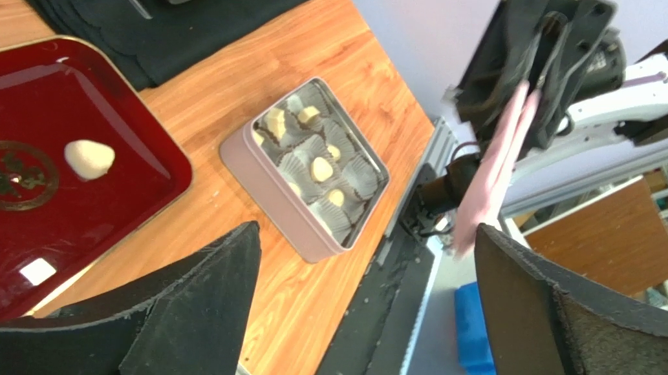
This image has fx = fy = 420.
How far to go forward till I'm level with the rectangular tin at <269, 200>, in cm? 20.0
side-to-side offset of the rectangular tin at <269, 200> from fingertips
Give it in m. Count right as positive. -0.110
